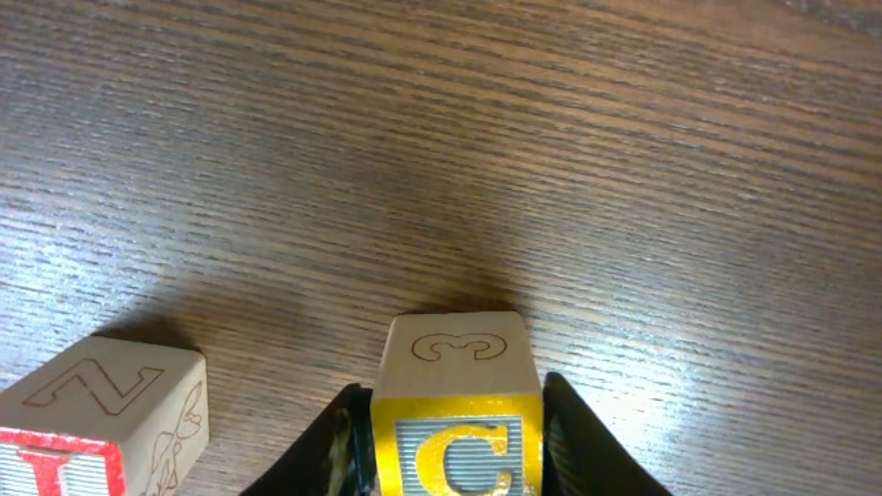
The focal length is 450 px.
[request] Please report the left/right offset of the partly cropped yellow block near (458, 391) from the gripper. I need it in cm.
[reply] 0.4 centimetres to the right
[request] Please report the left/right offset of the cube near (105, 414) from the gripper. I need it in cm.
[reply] 6.6 centimetres to the left
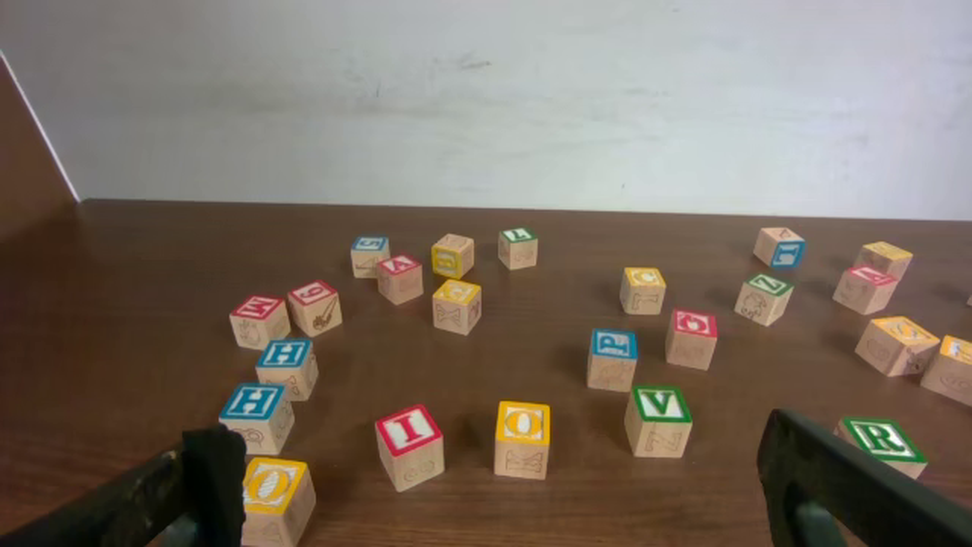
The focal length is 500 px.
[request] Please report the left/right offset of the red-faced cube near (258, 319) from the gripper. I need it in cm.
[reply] 17.7 centimetres to the left
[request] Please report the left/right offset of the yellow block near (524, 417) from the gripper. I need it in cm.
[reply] 2.2 centimetres to the right
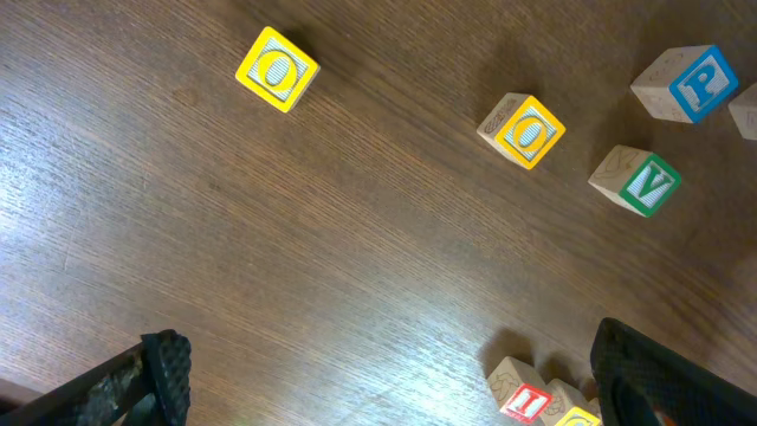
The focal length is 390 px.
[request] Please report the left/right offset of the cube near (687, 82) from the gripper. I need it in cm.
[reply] 17.1 centimetres to the right
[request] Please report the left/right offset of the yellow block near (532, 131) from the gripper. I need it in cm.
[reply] 8.6 centimetres to the right
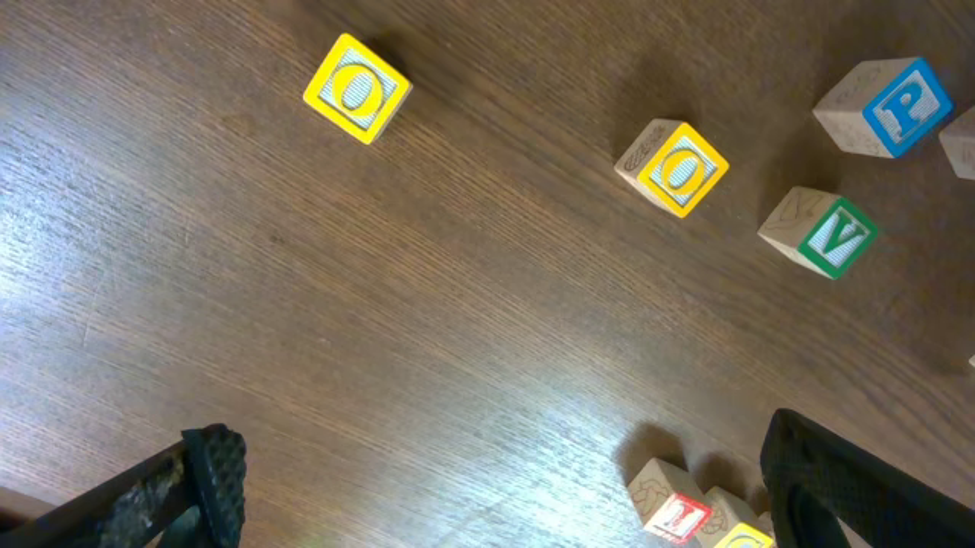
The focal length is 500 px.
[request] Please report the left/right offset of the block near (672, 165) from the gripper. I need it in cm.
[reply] 7.9 centimetres to the right
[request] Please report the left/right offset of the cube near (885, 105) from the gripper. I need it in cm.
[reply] 17.1 centimetres to the right
